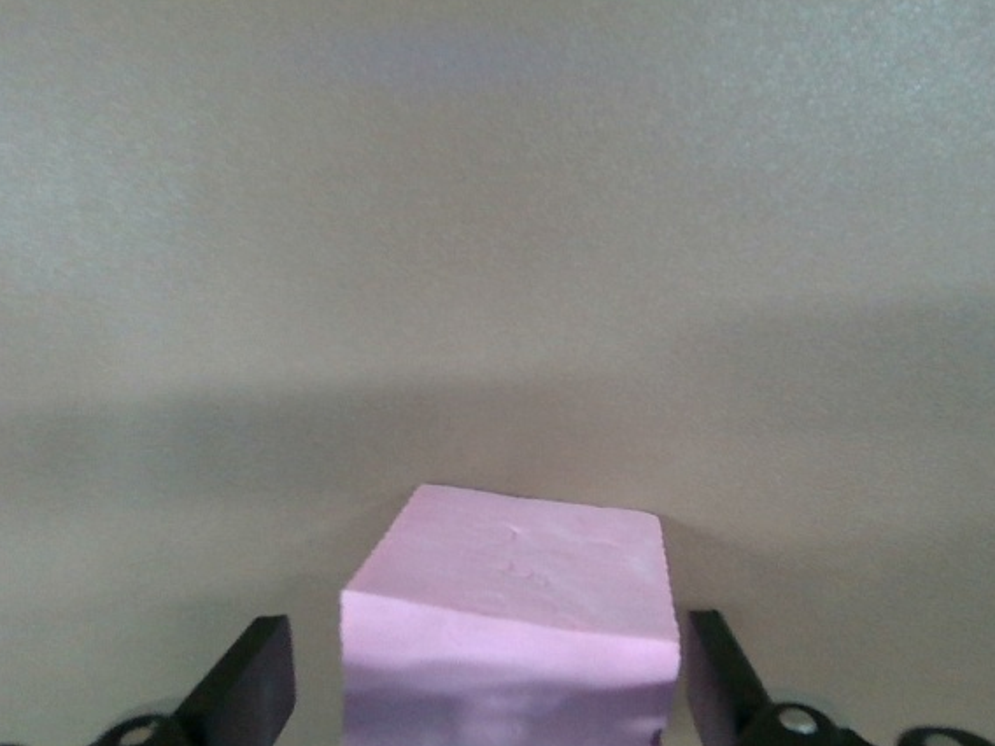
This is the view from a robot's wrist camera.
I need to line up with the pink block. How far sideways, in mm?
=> right: 6 mm
